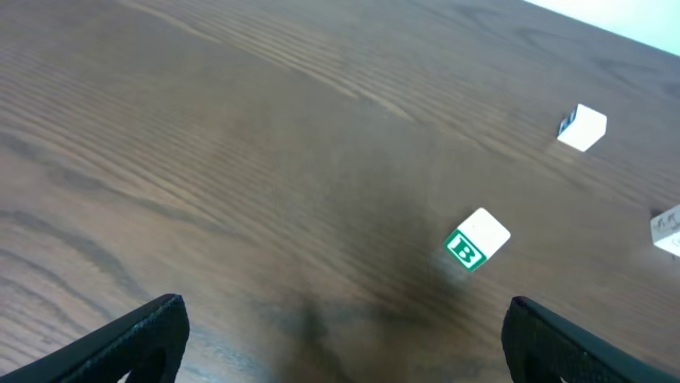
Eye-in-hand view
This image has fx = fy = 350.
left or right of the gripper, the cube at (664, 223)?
right
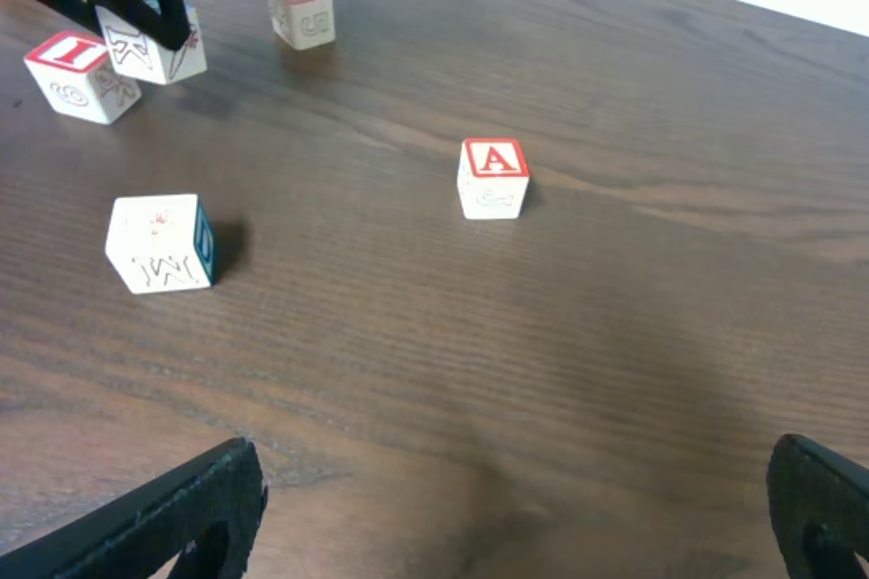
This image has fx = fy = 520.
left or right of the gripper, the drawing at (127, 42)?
left
